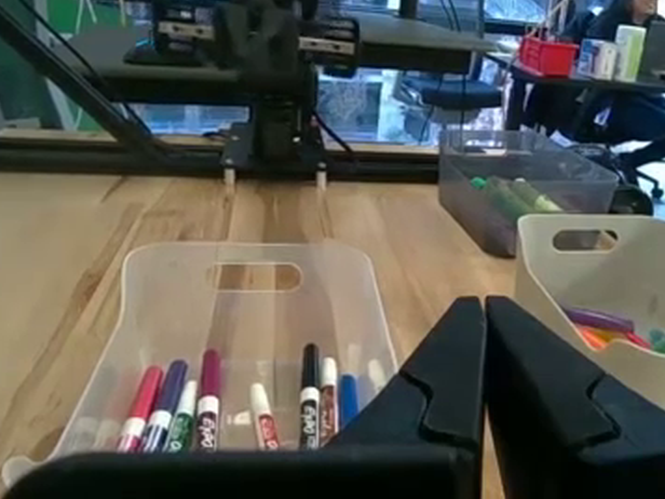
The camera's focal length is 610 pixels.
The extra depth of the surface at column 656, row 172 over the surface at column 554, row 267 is 306.0cm.
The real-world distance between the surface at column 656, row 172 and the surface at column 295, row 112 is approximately 351.0cm.
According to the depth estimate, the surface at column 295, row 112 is 72.0cm from the camera.
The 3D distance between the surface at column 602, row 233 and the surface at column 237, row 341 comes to 30.1cm.
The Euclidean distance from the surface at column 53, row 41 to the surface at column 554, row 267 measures 59.1cm.
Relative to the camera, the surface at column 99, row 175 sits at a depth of 72.6cm.
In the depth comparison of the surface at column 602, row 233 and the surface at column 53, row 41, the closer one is the surface at column 602, row 233.
